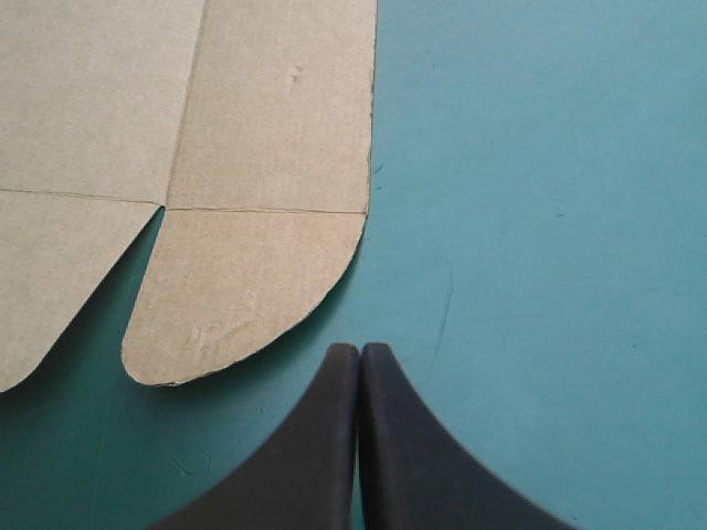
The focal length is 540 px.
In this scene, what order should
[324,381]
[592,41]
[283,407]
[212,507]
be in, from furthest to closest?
[592,41] > [283,407] > [324,381] > [212,507]

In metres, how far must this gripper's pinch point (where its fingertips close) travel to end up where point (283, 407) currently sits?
0.089

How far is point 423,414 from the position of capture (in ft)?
0.291

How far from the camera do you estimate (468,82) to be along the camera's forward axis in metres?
0.274

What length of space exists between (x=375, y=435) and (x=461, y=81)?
22.6cm

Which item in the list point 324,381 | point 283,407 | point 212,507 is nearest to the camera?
point 212,507

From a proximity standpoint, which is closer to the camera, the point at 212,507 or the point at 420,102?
the point at 212,507

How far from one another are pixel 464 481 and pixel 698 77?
0.895ft

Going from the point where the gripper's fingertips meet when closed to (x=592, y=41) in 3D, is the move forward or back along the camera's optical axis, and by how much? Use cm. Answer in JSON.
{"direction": "forward", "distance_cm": 16.1}

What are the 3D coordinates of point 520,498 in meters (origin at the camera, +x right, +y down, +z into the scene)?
(0.020, 0.031, 0.067)

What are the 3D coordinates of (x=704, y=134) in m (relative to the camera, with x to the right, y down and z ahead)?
(0.159, -0.048, 0.248)

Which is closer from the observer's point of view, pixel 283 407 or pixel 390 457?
pixel 390 457

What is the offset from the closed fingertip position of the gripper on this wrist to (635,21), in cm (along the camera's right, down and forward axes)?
(14.6, -14.6, 16.5)

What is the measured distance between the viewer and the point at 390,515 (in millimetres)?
62

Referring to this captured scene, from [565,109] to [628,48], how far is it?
54mm

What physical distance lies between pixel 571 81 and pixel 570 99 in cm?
1.3

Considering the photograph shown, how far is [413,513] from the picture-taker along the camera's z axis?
6.1 centimetres

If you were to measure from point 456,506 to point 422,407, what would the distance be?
0.027 meters

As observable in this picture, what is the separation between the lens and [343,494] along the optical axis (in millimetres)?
66

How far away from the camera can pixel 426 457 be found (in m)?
0.076

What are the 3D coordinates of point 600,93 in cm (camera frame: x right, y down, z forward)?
(12.1, -7.1, 26.8)

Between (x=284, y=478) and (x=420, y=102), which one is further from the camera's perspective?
(x=420, y=102)

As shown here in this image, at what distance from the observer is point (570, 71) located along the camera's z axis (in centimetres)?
27.6

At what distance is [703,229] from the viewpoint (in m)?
0.227

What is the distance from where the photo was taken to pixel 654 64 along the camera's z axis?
27.3 centimetres

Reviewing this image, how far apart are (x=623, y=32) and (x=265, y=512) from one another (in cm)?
30.2
